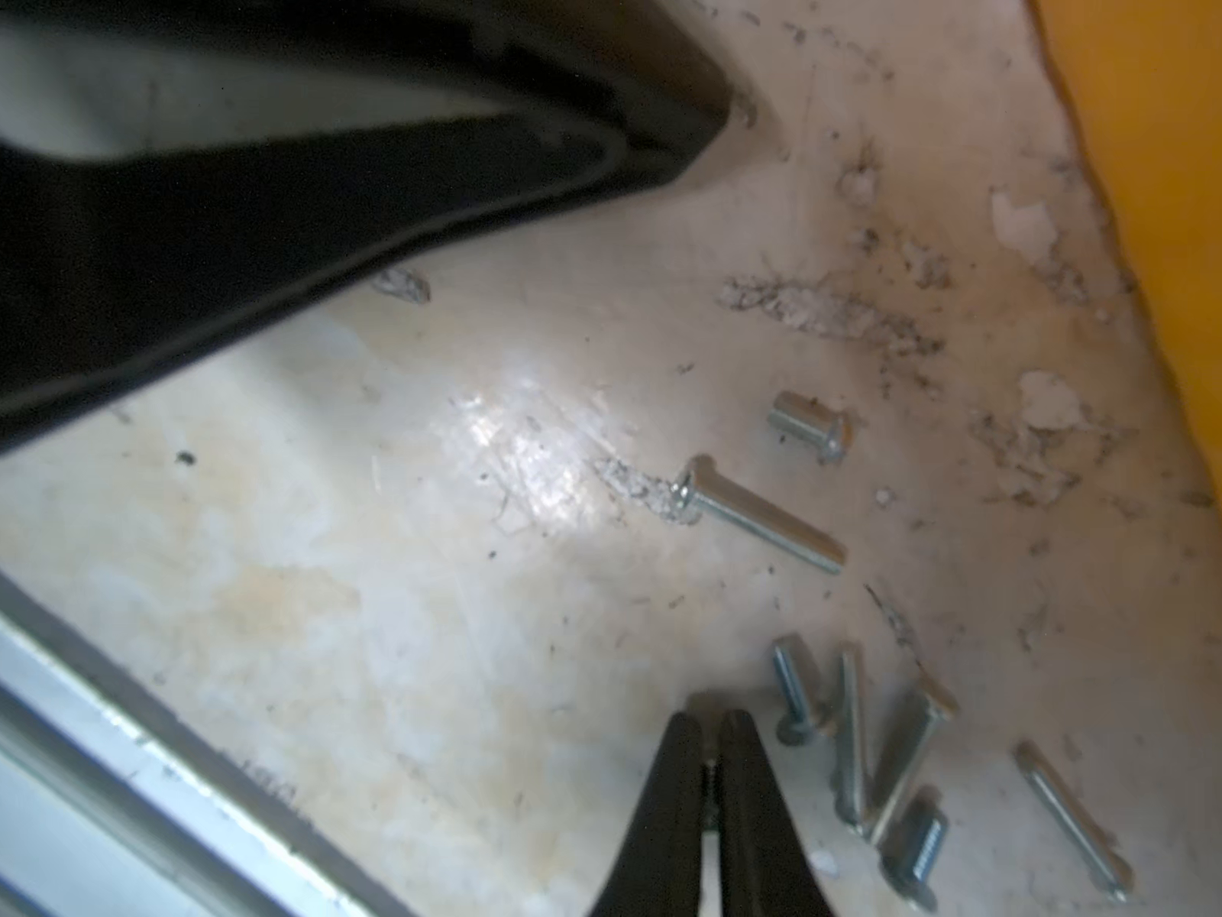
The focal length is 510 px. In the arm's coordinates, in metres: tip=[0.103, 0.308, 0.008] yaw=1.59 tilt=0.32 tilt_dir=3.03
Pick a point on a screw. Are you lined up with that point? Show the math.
Screw: at (702, 491)
Spot straight below the gripper: (685, 746)
Offset right in the image ≈ 0.003 m
Offset up in the image ≈ 0.045 m
Image right, in the arm's axes = (cos(yaw), sin(yaw)) = (cos(1.59), sin(1.59)) = (-0.019, 1.000)
Image up, in the arm's axes = (-sin(yaw), cos(yaw)) = (-1.000, -0.019)
Move = offset right × image right + offset up × image up = 0.003 × (-0.019, 1.000) + 0.045 × (-1.000, -0.019) = (-0.045, 0.002) m
New position = tip + move = (0.103, 0.308) + (-0.045, 0.002) = (0.058, 0.310) m
Length of the move = √((-0.045)² + 0.002²) = 0.045 m
Lined up (within 0.02 m)? 0.045 ≥ 0.02, so no
